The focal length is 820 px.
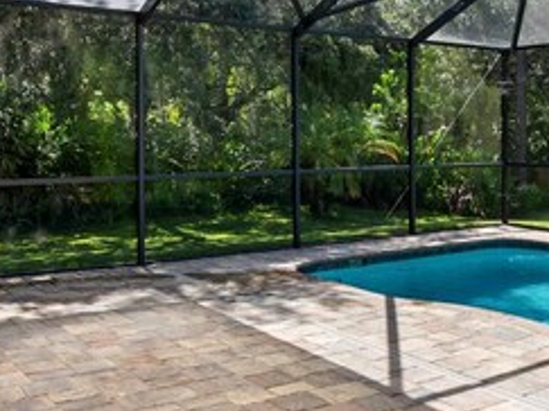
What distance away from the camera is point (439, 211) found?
14775 millimetres

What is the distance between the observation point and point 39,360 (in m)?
5.39

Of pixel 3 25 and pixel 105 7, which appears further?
pixel 3 25

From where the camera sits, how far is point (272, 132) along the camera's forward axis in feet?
46.1

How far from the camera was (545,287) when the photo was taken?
29.1ft

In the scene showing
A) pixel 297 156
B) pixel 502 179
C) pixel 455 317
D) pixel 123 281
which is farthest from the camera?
pixel 502 179

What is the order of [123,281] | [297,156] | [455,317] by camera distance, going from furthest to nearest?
[297,156]
[123,281]
[455,317]

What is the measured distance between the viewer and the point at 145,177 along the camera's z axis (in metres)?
9.11

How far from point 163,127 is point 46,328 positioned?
25.1ft

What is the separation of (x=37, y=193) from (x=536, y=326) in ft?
28.4

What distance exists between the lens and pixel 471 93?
13.5m

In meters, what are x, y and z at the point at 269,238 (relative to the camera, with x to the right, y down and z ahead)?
(-0.04, 0.52, 12.71)

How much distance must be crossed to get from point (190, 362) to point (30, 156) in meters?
8.31

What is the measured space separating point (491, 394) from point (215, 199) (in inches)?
393

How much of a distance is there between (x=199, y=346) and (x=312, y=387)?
4.02 ft

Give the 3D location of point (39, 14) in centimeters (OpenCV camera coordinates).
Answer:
(-335, -275, 1264)

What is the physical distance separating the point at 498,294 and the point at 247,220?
614cm

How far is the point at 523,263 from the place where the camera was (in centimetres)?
1002

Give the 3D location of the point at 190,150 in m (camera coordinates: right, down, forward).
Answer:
(-1.32, -0.89, 13.79)

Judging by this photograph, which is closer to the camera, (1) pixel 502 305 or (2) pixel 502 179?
(1) pixel 502 305

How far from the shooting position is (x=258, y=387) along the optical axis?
4670 mm

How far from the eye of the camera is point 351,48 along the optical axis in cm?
1464

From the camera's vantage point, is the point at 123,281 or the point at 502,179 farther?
the point at 502,179
